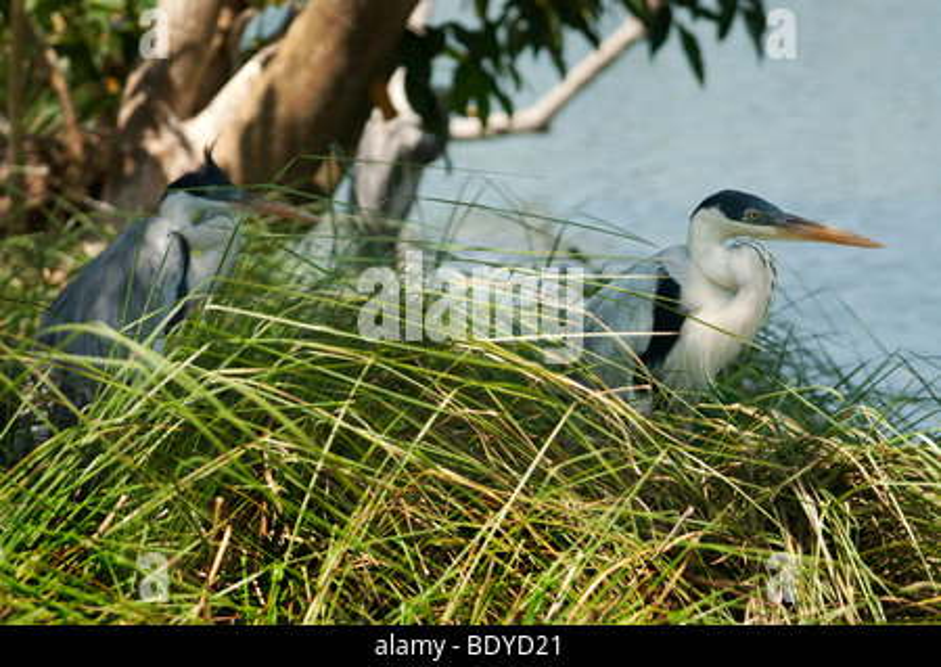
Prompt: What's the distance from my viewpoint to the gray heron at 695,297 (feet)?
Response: 6.6 ft.

